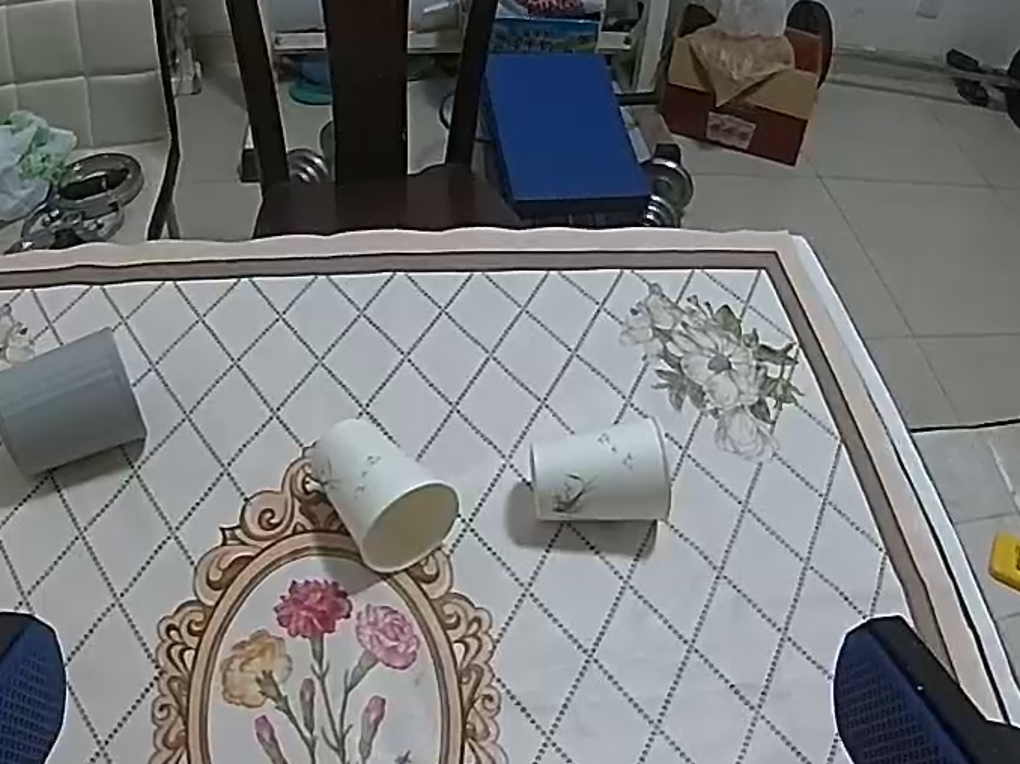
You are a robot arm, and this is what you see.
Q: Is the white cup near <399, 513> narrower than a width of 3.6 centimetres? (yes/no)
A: no
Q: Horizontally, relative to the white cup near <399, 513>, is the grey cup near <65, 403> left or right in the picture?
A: left
